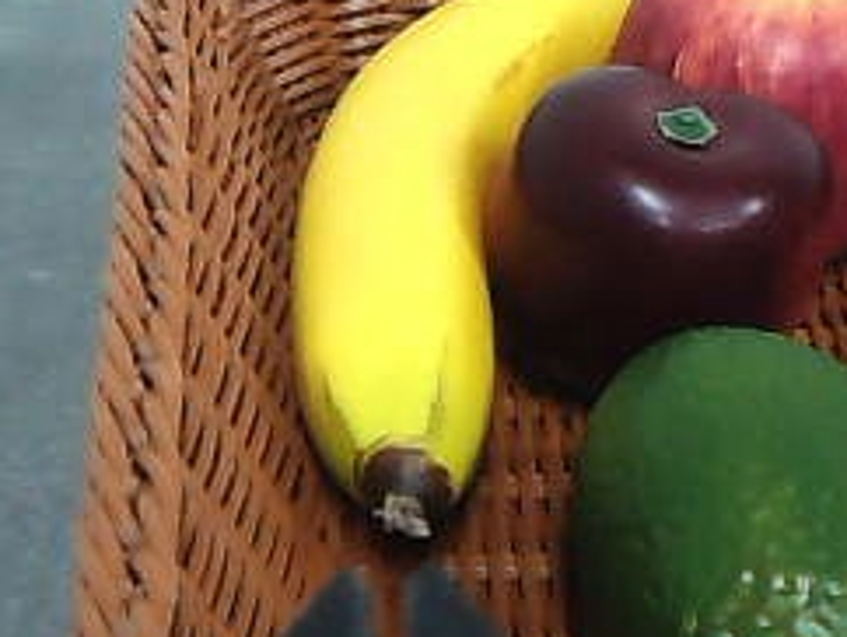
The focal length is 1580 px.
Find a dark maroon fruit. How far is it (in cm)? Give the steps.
Pixel: (666, 201)
Opposite edges: (491, 200), (812, 288)
Apparent size = √((812 − 491)² + (288 − 200)²) = 333 px
True size ≈ 6.0 cm
Depth = focal length × true size / apparent size = 1580 × 6.0 / 333 = 28.5 cm
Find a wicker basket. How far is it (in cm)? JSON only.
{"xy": [162, 442], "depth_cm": 22.3}
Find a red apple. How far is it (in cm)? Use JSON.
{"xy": [799, 40], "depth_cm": 31.7}
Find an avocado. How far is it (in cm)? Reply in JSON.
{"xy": [778, 575], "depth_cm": 21.4}
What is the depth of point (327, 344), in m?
0.268
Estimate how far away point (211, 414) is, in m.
0.250
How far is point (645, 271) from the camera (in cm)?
27.8
